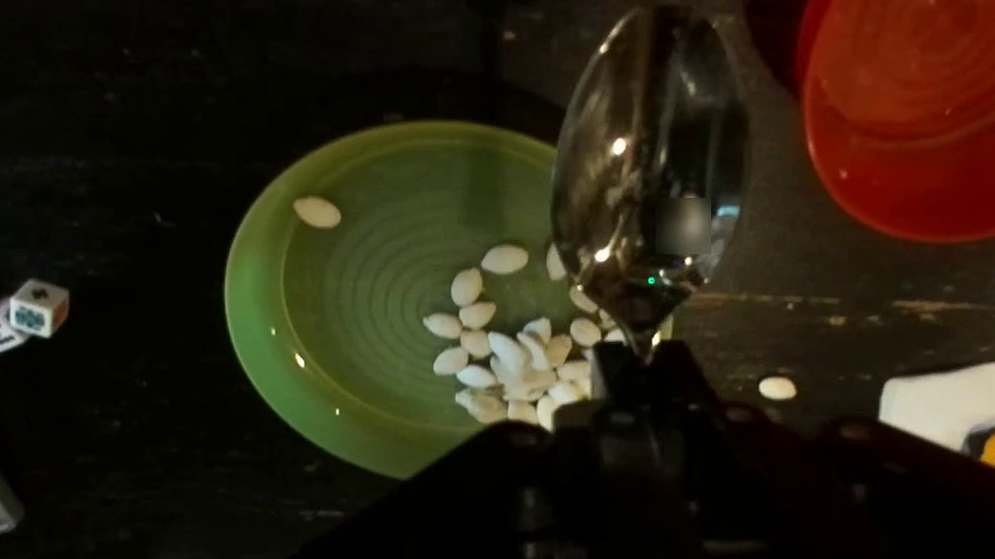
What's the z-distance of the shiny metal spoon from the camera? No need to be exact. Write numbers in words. Six inches.
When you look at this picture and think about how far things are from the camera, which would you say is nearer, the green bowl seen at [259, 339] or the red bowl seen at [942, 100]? The red bowl.
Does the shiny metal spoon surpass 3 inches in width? No.
